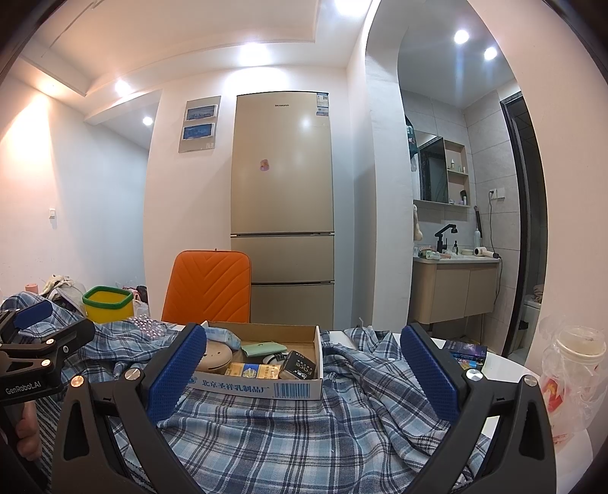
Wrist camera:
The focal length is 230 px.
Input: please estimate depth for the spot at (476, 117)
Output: I'd estimate 57.0in.
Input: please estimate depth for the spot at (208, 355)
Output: I'd estimate 12.9in.
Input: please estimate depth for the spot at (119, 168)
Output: I'd estimate 91.9in.
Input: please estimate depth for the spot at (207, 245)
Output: I'd estimate 63.9in.
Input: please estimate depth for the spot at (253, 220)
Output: I'd estimate 44.2in.
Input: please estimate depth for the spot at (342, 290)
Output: I'd estimate 67.5in.
